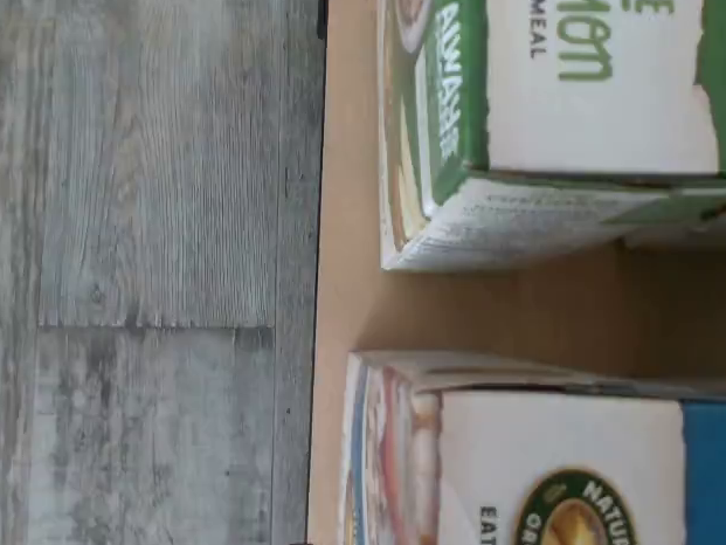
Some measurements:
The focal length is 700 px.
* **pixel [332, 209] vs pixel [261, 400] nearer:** Pixel [332, 209].
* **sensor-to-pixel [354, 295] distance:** 32.3 centimeters.
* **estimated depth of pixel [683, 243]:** 30.3 centimeters.
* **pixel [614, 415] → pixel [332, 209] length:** 22.2 centimeters.
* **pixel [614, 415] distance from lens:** 12.0 centimeters.
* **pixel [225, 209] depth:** 40.6 centimeters.
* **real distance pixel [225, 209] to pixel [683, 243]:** 24.1 centimeters.
